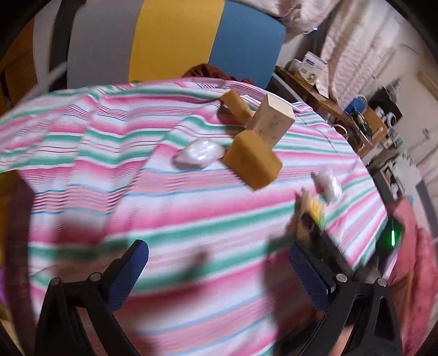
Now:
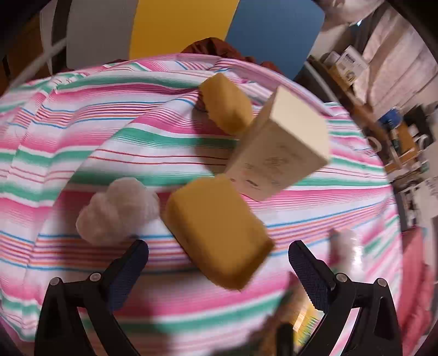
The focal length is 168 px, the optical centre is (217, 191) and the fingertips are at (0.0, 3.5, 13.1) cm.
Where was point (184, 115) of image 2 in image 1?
[213, 115]
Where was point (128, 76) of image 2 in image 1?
[172, 90]
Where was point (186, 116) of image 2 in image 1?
[214, 115]
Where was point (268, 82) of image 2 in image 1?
[253, 93]
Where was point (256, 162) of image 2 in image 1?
[264, 127]
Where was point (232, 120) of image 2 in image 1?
[244, 115]
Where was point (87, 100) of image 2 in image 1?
[139, 104]
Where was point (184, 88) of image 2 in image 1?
[209, 99]
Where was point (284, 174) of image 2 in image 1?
[276, 131]
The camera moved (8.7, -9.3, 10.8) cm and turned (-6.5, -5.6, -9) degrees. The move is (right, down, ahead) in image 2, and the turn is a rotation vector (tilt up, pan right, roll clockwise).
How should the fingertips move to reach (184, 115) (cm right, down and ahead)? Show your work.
In image 1: (213, 115)
Lens distortion: too large to triangulate
Depth by eye ≈ 17.5 cm
Right of the camera ≈ -3.8 cm
Down from the camera ≈ -8.6 cm
From the fingertips = (right, down, depth) − fingertips = (-3.8, -8.6, 17.5) − (0.0, 3.5, 13.1) = (-3.8, -12.1, 4.4) cm
Is that point where the fingertips would close? no
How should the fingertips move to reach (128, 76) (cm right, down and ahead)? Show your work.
In image 1: (172, 90)
Lens distortion: too large to triangulate
Depth by eye ≈ 15.3 cm
Right of the camera ≈ -11.3 cm
Down from the camera ≈ -14.6 cm
From the fingertips = (right, down, depth) − fingertips = (-11.3, -14.6, 15.3) − (0.0, 3.5, 13.1) = (-11.3, -18.1, 2.2) cm
Is that point where the fingertips would close? no
